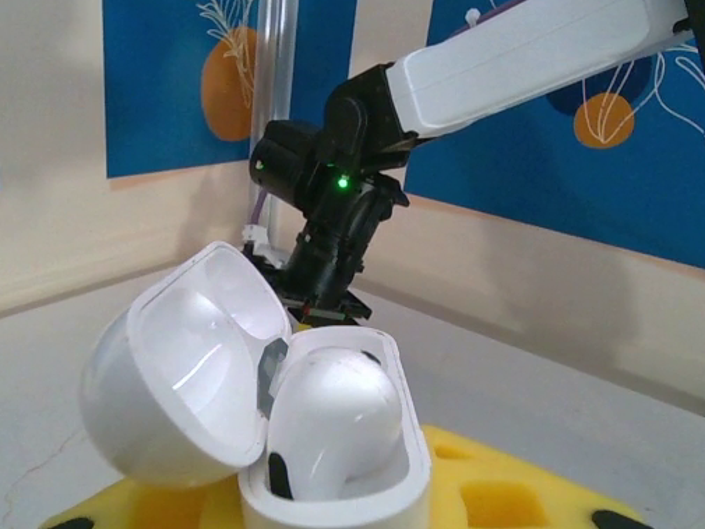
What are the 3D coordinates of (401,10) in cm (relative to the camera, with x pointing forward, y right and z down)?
(70.4, 6.3, -32.9)

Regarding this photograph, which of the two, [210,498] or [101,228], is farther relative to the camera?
[101,228]

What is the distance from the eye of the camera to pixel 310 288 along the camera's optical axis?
452 millimetres

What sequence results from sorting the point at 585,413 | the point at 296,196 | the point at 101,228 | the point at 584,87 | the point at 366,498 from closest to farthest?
the point at 366,498 → the point at 296,196 → the point at 585,413 → the point at 584,87 → the point at 101,228

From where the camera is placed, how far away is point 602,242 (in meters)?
0.641

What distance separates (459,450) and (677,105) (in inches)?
24.32

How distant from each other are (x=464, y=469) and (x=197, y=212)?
30.04 inches

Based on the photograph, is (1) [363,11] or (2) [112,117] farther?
(1) [363,11]

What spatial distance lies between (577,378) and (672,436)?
4.02 inches

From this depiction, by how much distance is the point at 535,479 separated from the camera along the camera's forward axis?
70 millimetres

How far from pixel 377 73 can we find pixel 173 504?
364 mm

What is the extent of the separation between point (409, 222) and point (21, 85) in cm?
49.7

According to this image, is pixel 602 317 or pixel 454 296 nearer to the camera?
pixel 602 317

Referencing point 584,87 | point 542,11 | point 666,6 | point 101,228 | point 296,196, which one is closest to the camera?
point 666,6

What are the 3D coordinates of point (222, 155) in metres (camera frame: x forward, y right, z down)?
(0.801, -0.192, -0.161)

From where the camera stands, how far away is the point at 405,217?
772 millimetres

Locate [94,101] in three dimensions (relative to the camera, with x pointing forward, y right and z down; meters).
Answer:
(0.604, -0.292, -0.185)

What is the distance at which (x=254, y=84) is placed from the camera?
2.672 ft

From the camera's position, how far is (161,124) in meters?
0.692

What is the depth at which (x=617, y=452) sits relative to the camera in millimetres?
483

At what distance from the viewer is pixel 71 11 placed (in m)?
0.553

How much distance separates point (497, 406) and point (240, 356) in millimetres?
494

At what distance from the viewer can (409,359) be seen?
58.9 centimetres
